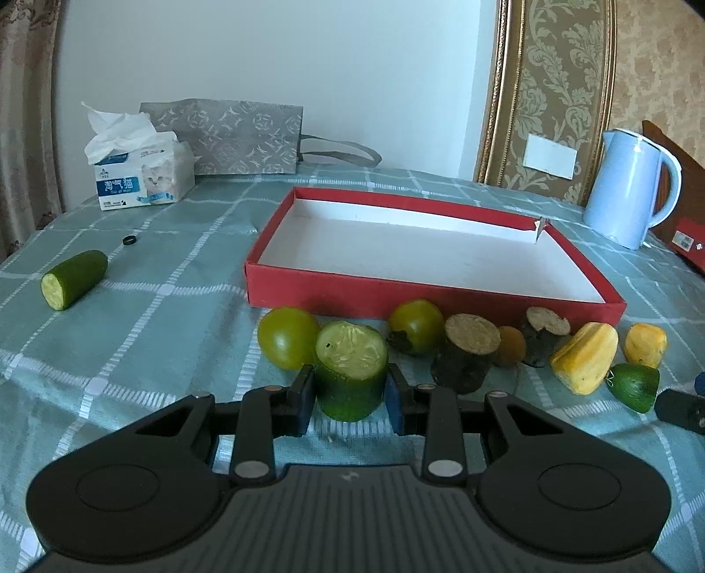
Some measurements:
What's the depth of the surface at (109, 187) in this frame (cm)? 35.1
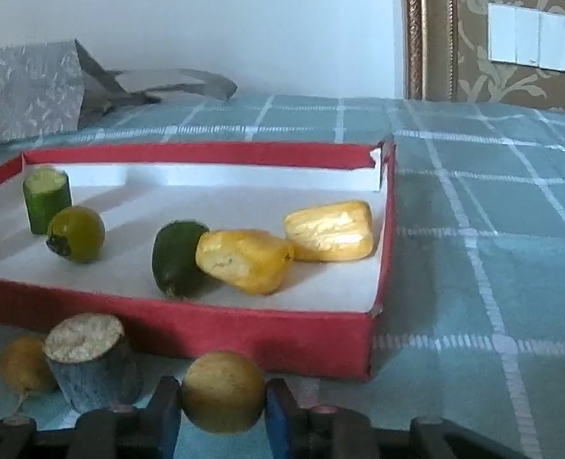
What's the depth of the surface at (438, 329) in this frame (cm)? 21.5
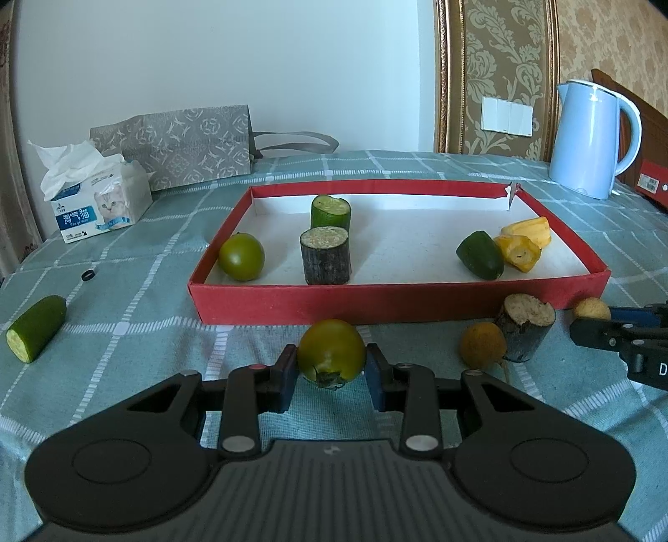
What's the depth of the surface at (358, 253) in this frame (cm)? 26.3
